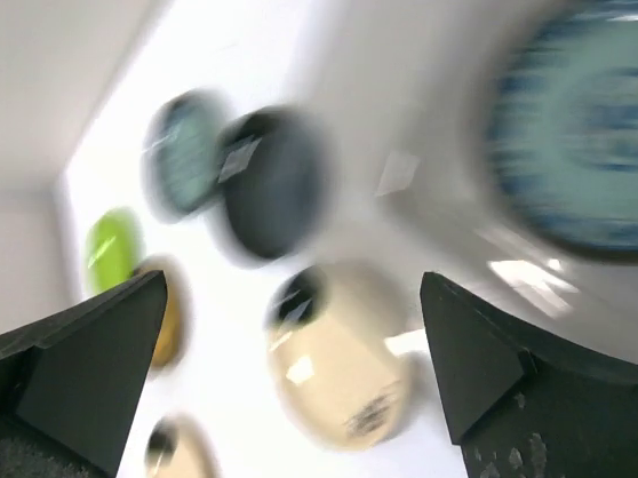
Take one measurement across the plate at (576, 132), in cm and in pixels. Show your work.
Real size ≈ 14.3 cm
Edge pixels: (575, 0), (575, 249)
Size in pixels = 249 − 0 = 249 px
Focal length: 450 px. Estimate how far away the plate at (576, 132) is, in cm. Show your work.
Distance from the camera = focal length × real size / size in pixels = 450 × 14.3 / 249 = 25.8 cm
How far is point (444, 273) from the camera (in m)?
0.32
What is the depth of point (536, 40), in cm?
26.9
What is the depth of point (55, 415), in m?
0.09
